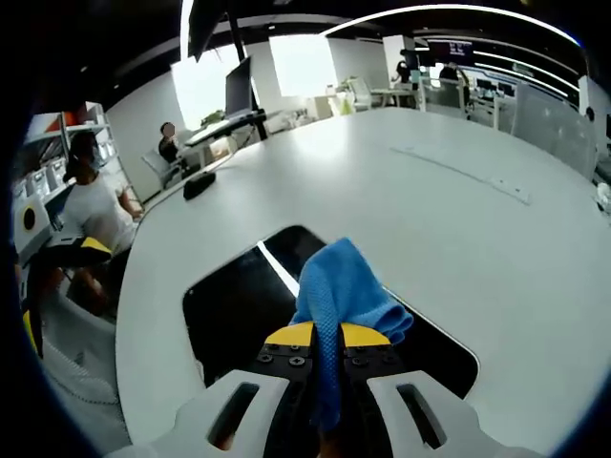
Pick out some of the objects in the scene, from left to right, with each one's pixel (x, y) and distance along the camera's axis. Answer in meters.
1. office chair: [168, 175], 1.831 m
2. black monitor: [239, 88], 0.598 m
3. office chair: [364, 99], 2.872 m

